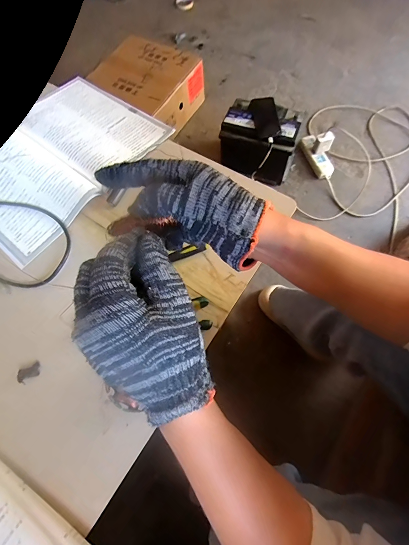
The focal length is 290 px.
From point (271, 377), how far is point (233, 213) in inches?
27.15

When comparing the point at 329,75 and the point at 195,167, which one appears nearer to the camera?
the point at 195,167

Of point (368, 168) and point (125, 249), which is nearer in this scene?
point (125, 249)

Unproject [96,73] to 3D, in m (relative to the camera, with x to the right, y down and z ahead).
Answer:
(-0.379, -0.699, 1.029)

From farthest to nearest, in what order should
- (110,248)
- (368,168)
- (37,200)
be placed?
(368,168) → (37,200) → (110,248)

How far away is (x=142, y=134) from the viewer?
1.835ft

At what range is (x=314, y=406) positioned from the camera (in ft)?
2.49

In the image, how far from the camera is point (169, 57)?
1054 mm

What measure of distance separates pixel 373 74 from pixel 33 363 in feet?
4.82

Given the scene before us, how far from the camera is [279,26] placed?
1.26 meters

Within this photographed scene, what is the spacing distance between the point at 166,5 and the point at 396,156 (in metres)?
1.33

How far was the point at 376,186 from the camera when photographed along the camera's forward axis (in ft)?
3.17

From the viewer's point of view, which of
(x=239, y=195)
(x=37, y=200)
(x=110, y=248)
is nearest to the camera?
(x=110, y=248)

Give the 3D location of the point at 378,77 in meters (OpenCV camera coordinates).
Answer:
(0.670, -0.751, 1.132)

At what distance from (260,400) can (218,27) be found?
5.214 feet

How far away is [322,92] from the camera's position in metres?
1.16

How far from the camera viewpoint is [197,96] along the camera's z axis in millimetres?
1126

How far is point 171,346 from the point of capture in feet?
0.62

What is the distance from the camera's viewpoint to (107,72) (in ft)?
3.36

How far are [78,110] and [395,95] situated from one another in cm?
113.8

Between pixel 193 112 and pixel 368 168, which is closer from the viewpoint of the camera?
pixel 368 168

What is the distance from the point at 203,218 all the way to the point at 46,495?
0.39 metres

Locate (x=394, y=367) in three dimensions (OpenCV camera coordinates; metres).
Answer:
(0.246, 0.123, 0.377)
